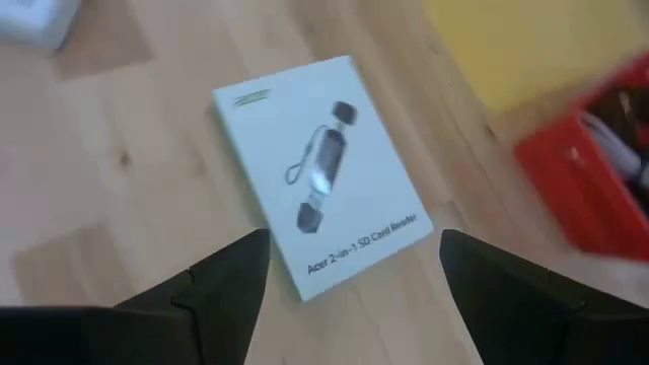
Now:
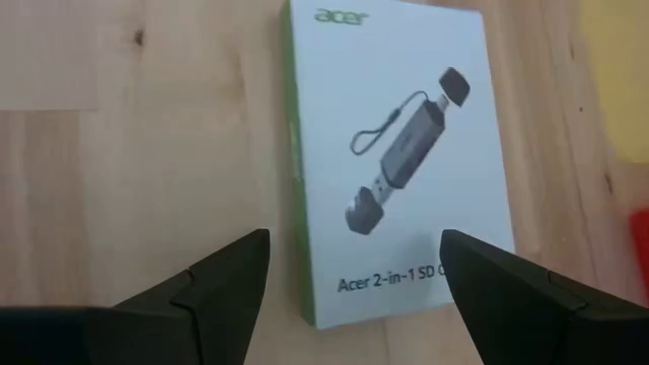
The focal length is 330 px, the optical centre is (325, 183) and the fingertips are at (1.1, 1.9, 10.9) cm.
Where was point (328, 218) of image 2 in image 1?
[287, 230]
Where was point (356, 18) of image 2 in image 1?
[263, 94]
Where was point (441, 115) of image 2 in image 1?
[341, 135]
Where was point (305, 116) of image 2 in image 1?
[250, 170]
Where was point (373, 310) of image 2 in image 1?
[337, 279]
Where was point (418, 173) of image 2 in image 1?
[338, 181]
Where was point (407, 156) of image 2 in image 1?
[325, 173]
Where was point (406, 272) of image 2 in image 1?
[350, 246]
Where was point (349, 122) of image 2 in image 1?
[280, 163]
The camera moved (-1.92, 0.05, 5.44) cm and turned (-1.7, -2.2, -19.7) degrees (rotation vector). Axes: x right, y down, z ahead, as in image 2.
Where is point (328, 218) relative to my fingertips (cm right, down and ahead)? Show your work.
In image 1: (287, 230)
Lens distortion: small
Corrected for the turn = (287, 230) rotated by (1.7, 2.2, 19.7) degrees = (288, 207)
Parallax in x = 288 - 328 = -40 px
Pixels from centre = 288 - 325 = -37 px
Depth = (focal length × move right - pixels from centre × move ahead) / parallax = (330 × (-1.92) - (-37) × 5.44) / (-40) = (-633.6 - (-201.28)) / (-40) = -432.32 / (-40) = 10.8 cm
Right of the camera = (x - centre x) × depth / focal length = (328 - 325) × 10.8 / 330 = 0.1 cm
Down from the camera = (y - centre y) × depth / focal length = (218 - 183) × 10.8 / 330 = 1.1 cm
From the fingertips = (right, down, depth) - fingertips = (0.1, 1.1, 10.8) - (1.1, 1.9, 10.9) = (-1.0, -0.8, -0.1) cm
Is that point where the fingertips would close? yes
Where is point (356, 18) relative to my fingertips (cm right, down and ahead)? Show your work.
In image 1: (263, 94)
Lens distortion: small
Corrected for the turn = (263, 94) rotated by (1.7, 2.2, 19.7) degrees = (311, 70)
Parallax in y = 70 - 18 = 52 px
Pixels from centre = 70 - 183 = -113 px
Depth = (focal length × move down - pixels from centre × move ahead) / parallax = (330 × 0.05 - (-113) × 5.44) / 52 = (16.5 - (-614.72)) / 52 = 631.22 / 52 = 12.1 cm
Right of the camera = (x - centre x) × depth / focal length = (356 - 325) × 12.1 / 330 = 1.1 cm
Down from the camera = (y - centre y) × depth / focal length = (18 - 183) × 12.1 / 330 = -6.0 cm
From the fingertips = (right, down, depth) - fingertips = (1.1, -6.0, 12.1) - (1.1, 1.9, 10.9) = (0.0, -7.9, 1.2) cm
Is that point where the fingertips would close? no
